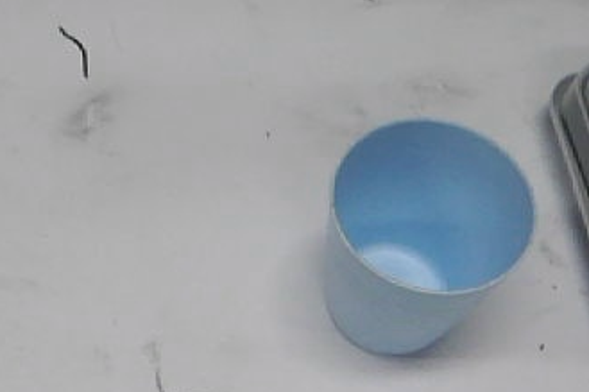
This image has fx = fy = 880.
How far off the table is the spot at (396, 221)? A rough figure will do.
around 0.02 m
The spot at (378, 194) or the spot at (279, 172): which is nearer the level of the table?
the spot at (279, 172)
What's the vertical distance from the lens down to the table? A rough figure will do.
around 0.34 m
